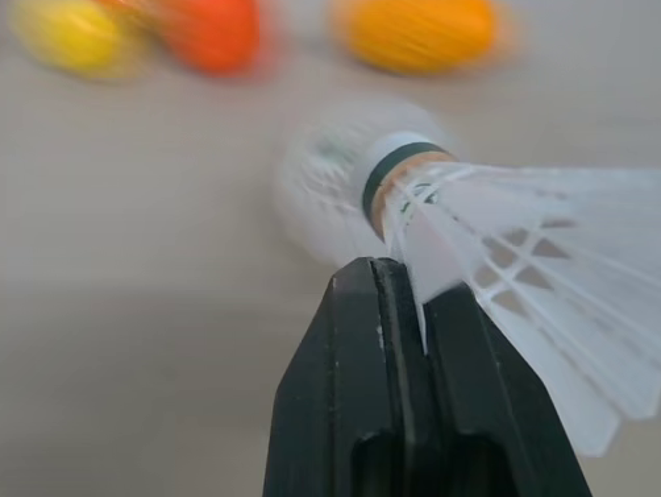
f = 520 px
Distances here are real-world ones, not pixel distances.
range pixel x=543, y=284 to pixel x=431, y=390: 9 centimetres.
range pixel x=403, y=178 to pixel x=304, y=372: 8 centimetres.
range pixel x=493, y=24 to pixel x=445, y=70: 4 centimetres.
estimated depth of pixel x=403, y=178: 13 centimetres.
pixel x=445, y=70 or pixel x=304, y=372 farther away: Pixel x=445, y=70.
